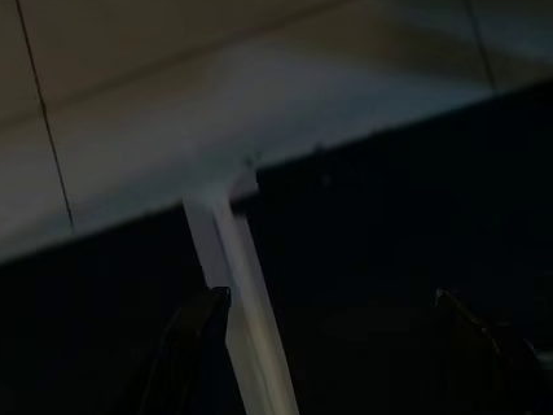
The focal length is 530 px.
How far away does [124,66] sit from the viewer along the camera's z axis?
30.55 inches

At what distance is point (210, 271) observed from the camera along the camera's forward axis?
701mm

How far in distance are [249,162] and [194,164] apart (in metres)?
0.08

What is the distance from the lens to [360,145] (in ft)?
2.24

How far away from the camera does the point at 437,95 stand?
67.5 cm

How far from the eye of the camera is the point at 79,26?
2.614 ft

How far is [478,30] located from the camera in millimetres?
676

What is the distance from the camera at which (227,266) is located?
0.70m

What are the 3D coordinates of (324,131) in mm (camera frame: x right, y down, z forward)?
(63, -97, 695)

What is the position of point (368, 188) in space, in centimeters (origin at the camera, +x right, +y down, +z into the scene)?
(11.7, -2.3, 67.3)

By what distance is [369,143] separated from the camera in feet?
2.23

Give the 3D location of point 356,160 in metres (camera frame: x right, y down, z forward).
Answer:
(0.103, -0.059, 0.681)

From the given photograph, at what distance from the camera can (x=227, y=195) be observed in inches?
27.92

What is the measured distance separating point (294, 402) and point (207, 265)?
0.695ft

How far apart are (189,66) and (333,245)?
0.32 m

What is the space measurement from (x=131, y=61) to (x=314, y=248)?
1.235 feet

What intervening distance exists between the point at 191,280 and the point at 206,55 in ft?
1.03

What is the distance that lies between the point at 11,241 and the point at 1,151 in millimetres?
136
